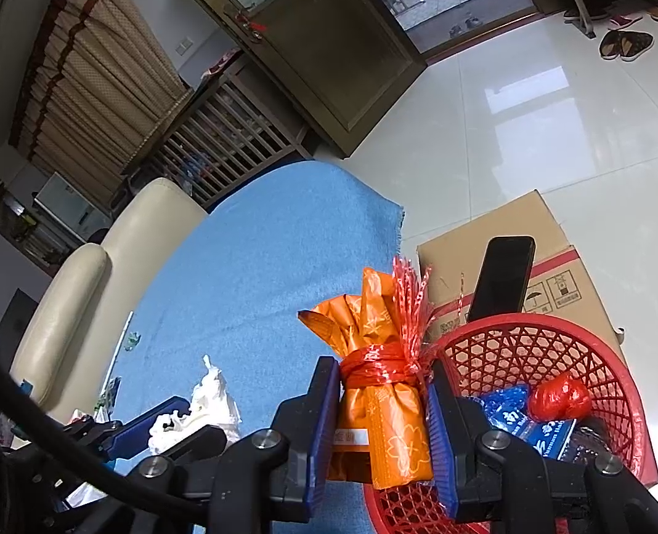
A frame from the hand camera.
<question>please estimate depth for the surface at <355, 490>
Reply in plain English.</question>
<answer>In camera coordinates, the surface at <355, 490> has a depth of 318 millimetres.</answer>
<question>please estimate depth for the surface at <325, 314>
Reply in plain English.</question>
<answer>In camera coordinates, the surface at <325, 314> has a depth of 134 millimetres.</answer>
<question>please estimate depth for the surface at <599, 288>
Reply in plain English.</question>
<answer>In camera coordinates, the surface at <599, 288> has a depth of 770 millimetres.</answer>
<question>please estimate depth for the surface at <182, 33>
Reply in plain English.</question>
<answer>In camera coordinates, the surface at <182, 33> has a depth of 2436 millimetres.</answer>
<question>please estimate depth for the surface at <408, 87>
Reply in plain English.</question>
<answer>In camera coordinates, the surface at <408, 87> has a depth of 2285 millimetres.</answer>
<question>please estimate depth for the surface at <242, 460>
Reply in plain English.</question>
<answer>In camera coordinates, the surface at <242, 460> has a depth of 72 millimetres.</answer>
